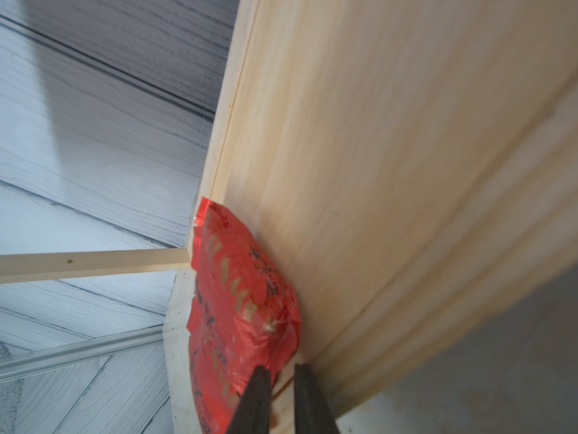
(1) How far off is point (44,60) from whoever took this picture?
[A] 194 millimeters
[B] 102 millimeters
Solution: [A] 194 millimeters
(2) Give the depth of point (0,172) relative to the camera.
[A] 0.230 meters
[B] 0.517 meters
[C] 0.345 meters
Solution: [A] 0.230 meters
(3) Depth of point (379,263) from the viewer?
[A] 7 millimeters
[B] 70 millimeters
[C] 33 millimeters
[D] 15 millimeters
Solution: [B] 70 millimeters
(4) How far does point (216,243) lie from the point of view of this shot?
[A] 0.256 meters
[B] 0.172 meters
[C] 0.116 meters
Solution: [C] 0.116 meters
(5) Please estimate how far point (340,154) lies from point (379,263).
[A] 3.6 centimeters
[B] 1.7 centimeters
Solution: [A] 3.6 centimeters
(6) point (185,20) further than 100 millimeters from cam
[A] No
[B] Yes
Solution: [B] Yes
